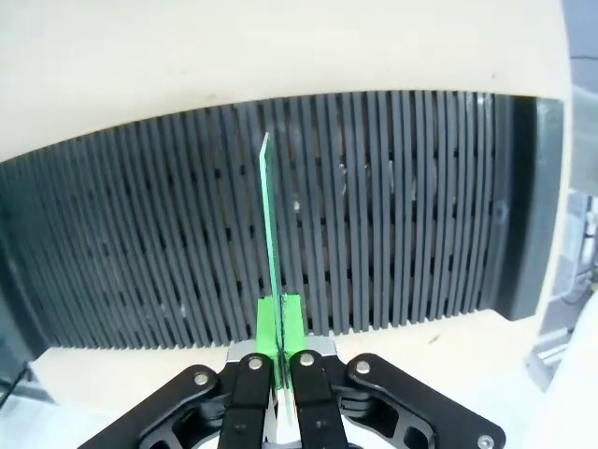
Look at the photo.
Which has the lower depth value, the surface at (343, 16) or the surface at (184, 419)?
Of the surface at (343, 16) and the surface at (184, 419), the camera is closer to the surface at (184, 419).
How far back from the lens is the surface at (362, 68), in inches?
The surface at (362, 68) appears at a camera distance of 8.0in.
Where along the depth axis is the surface at (451, 35), counting from the camera, in inches?
The surface at (451, 35) lies at roughly 7.7in from the camera.
